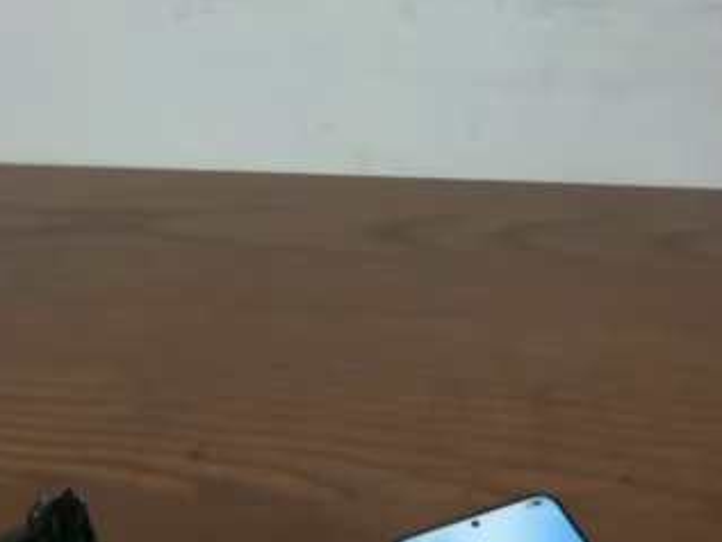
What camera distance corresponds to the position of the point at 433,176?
61.7cm

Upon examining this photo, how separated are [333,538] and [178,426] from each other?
0.339ft

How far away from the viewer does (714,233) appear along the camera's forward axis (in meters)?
0.526

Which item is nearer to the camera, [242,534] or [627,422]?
[242,534]

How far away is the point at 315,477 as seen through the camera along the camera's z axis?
0.329 meters

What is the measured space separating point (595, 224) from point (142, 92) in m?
0.371

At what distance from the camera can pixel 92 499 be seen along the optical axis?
32.2 centimetres

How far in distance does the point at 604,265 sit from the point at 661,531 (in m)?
0.227

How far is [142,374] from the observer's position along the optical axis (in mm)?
397

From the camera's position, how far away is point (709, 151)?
0.582 metres

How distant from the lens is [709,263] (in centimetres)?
48.9

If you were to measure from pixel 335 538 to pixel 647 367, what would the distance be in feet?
0.649

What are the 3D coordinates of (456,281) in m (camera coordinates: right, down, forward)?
(0.062, 0.007, 0.473)

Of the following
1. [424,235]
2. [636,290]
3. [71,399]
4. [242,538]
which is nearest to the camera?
[242,538]

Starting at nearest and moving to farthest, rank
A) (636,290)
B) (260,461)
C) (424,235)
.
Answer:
(260,461) < (636,290) < (424,235)

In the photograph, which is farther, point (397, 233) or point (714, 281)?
point (397, 233)

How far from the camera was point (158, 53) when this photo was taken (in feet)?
1.953

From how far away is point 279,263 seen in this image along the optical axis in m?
0.498

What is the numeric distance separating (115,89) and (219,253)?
19.5 cm

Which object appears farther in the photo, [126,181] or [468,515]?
[126,181]

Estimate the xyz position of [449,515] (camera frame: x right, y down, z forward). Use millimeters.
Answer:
(38, 103, 306)

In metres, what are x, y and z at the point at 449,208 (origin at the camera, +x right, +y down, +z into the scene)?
(0.070, -0.048, 0.569)

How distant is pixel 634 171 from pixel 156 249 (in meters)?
0.378
